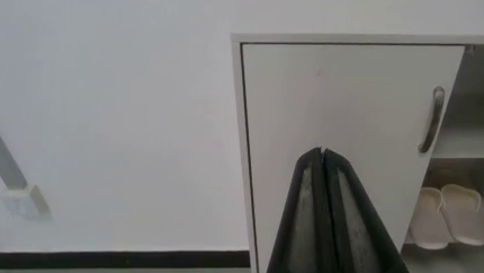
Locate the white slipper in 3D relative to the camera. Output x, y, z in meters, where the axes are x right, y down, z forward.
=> 0.377, 0.045, 0.828
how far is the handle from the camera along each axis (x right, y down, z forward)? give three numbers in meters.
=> 0.183, -0.091, 0.465
